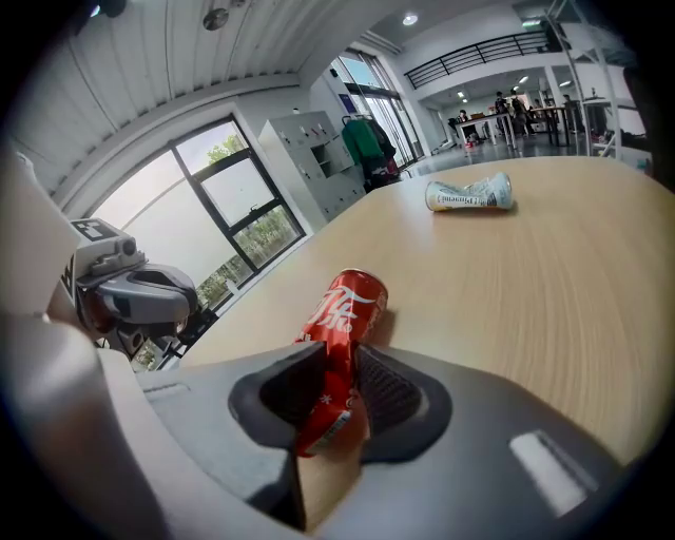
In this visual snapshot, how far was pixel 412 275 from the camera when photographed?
17.7cm

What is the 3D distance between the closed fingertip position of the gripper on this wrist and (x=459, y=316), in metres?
0.104

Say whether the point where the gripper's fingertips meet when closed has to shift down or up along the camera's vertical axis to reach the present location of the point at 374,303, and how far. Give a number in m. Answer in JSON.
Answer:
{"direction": "up", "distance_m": 0.025}

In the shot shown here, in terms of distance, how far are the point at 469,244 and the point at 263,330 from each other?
0.326 metres

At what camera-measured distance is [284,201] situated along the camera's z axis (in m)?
2.174

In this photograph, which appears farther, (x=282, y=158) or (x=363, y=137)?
(x=363, y=137)

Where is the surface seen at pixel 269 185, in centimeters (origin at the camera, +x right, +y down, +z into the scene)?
(-104.3, -115.4, 198.9)

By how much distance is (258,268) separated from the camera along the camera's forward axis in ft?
6.875

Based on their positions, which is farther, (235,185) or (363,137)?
(363,137)

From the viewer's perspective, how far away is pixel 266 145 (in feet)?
4.948

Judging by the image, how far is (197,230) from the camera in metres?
1.537

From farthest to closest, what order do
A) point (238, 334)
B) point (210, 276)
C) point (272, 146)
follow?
point (210, 276) > point (272, 146) > point (238, 334)

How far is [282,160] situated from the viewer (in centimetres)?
156.2

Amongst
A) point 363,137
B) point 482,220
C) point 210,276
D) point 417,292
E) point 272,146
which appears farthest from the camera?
point 363,137

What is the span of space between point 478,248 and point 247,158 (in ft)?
8.551

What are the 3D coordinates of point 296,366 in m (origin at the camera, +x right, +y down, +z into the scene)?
(-0.024, 0.051, 0.072)

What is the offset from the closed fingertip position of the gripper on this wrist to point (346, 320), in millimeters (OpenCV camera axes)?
(9, -15, 3)

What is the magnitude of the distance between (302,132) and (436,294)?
2144 mm

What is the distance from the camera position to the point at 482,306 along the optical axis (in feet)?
0.346

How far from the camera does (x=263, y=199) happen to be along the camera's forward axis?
199.8 centimetres

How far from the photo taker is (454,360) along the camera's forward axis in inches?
3.54

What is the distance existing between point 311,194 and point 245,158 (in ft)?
3.863

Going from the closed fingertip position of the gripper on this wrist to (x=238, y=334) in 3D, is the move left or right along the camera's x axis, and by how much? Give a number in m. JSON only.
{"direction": "left", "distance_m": 0.197}

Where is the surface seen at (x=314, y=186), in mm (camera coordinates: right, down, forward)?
(-326, -923, 1694)

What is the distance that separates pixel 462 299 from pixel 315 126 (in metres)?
2.321

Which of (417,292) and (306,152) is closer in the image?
(417,292)

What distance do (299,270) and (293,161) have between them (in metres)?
1.666
